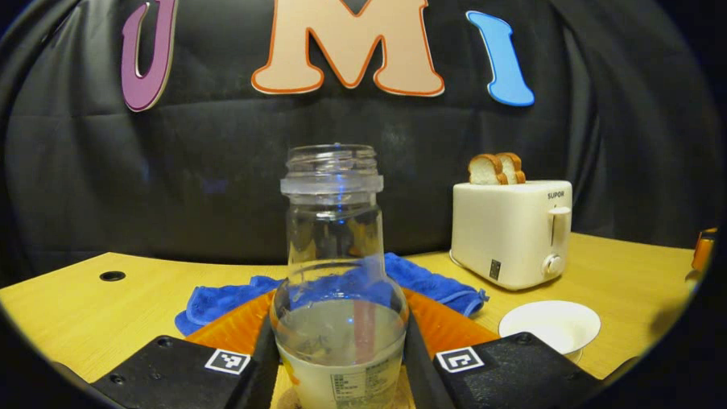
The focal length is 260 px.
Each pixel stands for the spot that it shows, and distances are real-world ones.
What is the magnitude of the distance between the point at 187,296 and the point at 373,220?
362 millimetres

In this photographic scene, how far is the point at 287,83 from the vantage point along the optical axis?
0.360 m

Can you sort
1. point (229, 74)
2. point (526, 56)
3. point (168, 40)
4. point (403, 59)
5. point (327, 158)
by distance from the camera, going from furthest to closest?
1. point (526, 56)
2. point (403, 59)
3. point (229, 74)
4. point (168, 40)
5. point (327, 158)

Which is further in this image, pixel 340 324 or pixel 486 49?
pixel 486 49

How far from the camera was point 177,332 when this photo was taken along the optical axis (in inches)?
7.92

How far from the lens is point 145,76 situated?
0.270m

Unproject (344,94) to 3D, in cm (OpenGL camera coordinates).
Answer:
(-2.8, 20.6, -39.0)

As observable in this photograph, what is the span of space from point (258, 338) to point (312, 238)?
0.180 feet

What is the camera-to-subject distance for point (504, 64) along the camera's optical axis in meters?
0.448

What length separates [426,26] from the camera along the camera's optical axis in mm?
392

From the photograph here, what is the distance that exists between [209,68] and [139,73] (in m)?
0.153

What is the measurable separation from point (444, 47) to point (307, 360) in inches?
22.43

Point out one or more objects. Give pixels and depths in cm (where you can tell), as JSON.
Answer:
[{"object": "teacup", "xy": [549, 325]}, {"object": "clear water bottle", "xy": [338, 270]}, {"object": "toaster", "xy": [511, 234], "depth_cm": 28.8}]

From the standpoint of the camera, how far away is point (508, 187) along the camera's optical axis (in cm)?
30.5

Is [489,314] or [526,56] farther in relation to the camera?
[526,56]

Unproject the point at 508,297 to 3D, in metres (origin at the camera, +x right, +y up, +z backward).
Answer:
(0.198, -0.148, -0.291)

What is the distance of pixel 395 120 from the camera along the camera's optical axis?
421 millimetres

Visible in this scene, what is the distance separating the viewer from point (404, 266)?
1.088 ft
